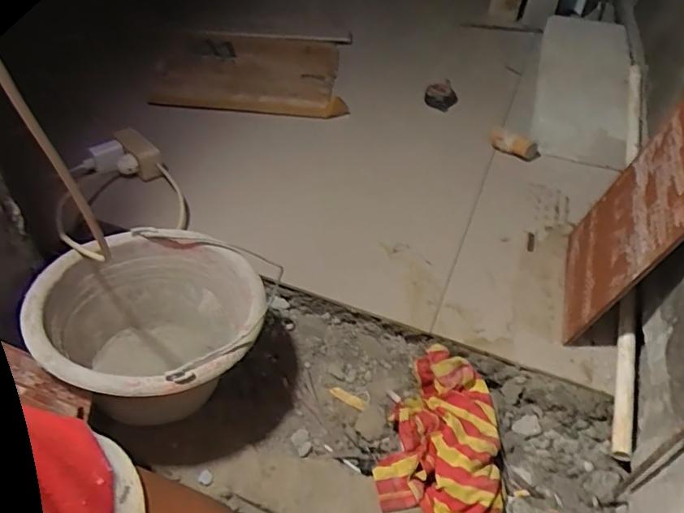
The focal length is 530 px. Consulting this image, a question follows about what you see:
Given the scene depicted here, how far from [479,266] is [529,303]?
9.5cm

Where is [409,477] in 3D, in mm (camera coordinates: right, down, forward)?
(82, 271, 648)

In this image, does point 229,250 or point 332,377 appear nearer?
point 229,250

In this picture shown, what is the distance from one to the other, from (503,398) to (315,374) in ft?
0.889

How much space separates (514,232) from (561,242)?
0.282 ft

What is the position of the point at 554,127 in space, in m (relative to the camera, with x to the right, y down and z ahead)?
(0.456, -0.278, 1.135)

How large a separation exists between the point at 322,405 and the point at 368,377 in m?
0.080

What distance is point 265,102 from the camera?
46.66 inches

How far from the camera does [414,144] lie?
157.6cm

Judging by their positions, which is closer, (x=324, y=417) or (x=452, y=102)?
(x=324, y=417)

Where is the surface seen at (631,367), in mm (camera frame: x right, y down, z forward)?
(392, 150, 717)

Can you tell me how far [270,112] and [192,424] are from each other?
733 mm

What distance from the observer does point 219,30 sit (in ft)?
4.618

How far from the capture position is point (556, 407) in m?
0.720

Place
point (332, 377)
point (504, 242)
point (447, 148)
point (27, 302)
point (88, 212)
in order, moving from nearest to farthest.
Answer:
point (88, 212) < point (27, 302) < point (332, 377) < point (504, 242) < point (447, 148)

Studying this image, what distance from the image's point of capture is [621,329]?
29.51 inches

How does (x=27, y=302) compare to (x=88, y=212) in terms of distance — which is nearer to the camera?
(x=88, y=212)

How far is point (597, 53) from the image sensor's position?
131.4cm

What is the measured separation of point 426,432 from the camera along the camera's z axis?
0.674m

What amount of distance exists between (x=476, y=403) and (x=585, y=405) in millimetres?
146

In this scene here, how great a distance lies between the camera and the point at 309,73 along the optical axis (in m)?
1.336

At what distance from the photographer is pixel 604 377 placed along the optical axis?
0.727 metres

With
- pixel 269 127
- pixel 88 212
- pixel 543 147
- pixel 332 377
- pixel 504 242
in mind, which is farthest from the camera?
pixel 269 127
